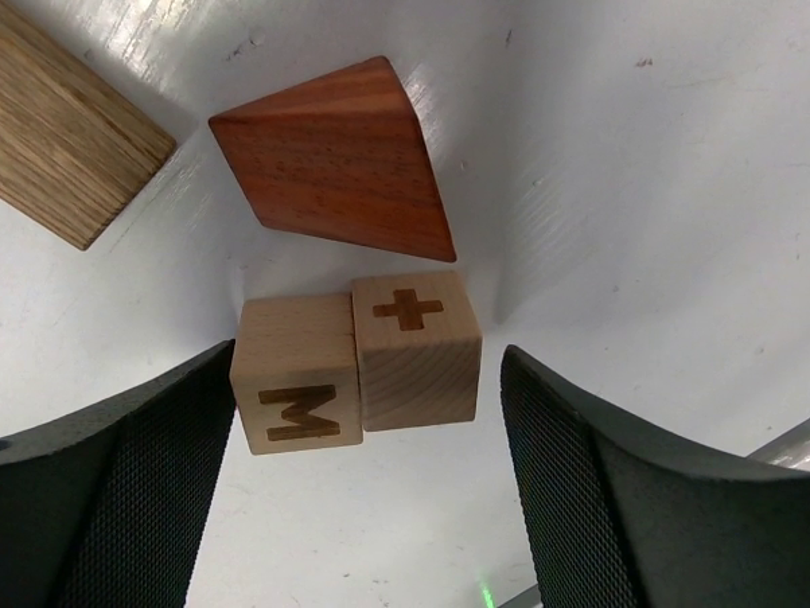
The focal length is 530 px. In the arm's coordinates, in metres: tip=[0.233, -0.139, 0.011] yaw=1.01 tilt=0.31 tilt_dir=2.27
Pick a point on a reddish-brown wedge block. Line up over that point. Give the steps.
Reddish-brown wedge block: pixel (326, 156)
Going straight down, the gripper lands at: (367, 351)
Gap right in the picture ≈ -0.007 m
Gap up in the picture ≈ 0.064 m
Picture right, in the arm's axes = (cos(yaw), sin(yaw)) = (cos(1.01), sin(1.01)) = (0.532, 0.847)
Picture up, in the arm's axes = (-sin(yaw), cos(yaw)) = (-0.847, 0.532)
Move = gap right · picture right + gap up · picture up = -0.007 · (0.532, 0.847) + 0.064 · (-0.847, 0.532) = (-0.058, 0.028) m
Target = tip + move = (0.233, -0.139) + (-0.058, 0.028) = (0.175, -0.111) m
Distance to move = √((-0.058)² + 0.028²) = 0.064 m
Lined up already (within 0.02 m)? 0.064 ≥ 0.02, so no
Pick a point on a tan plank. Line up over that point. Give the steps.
Tan plank: pixel (54, 140)
Going straight down, the gripper lands at: (367, 351)
Gap right in the picture ≈ -0.061 m
Gap up in the picture ≈ 0.065 m
Picture right, in the arm's axes = (cos(yaw), sin(yaw)) = (cos(1.01), sin(1.01)) = (0.532, 0.847)
Picture up, in the arm's axes = (-sin(yaw), cos(yaw)) = (-0.847, 0.532)
Move = gap right · picture right + gap up · picture up = -0.061 · (0.532, 0.847) + 0.065 · (-0.847, 0.532) = (-0.088, -0.017) m
Target = tip + move = (0.233, -0.139) + (-0.088, -0.017) = (0.145, -0.156) m
Distance to move = √((-0.088)² + (-0.017)²) = 0.090 m
Lined up already (within 0.02 m)? 0.090 ≥ 0.02, so no
